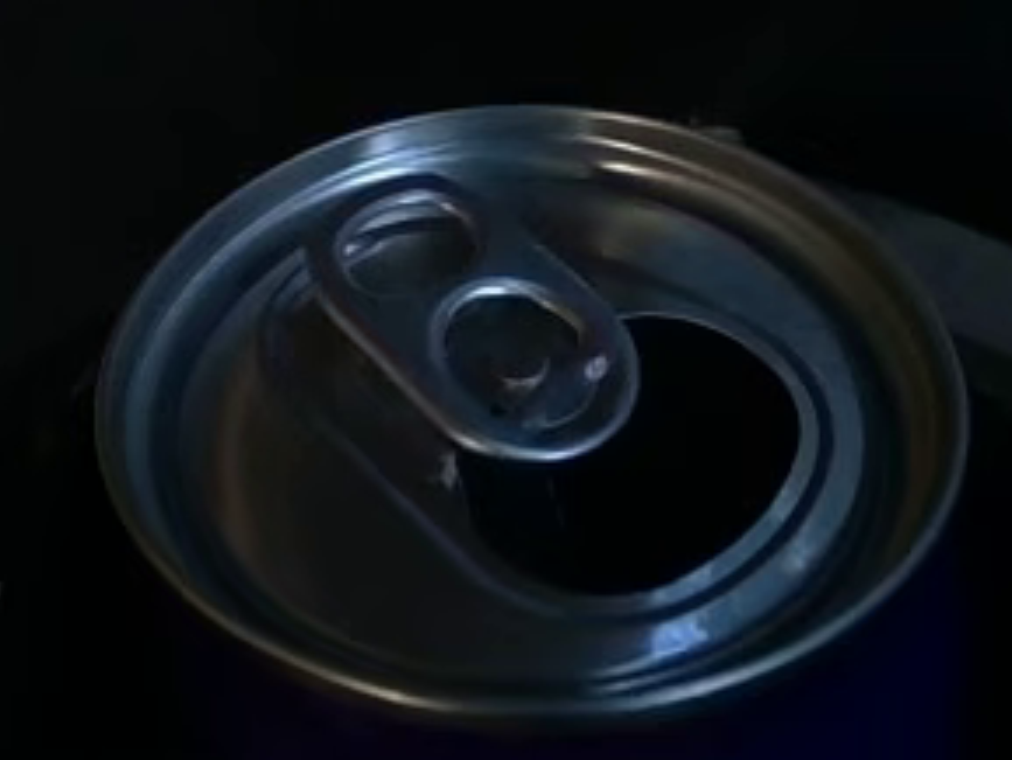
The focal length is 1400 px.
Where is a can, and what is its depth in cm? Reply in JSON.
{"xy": [534, 436], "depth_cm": 7.7}
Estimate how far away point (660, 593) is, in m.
0.07
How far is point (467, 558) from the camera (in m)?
0.07
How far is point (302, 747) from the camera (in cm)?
7.0
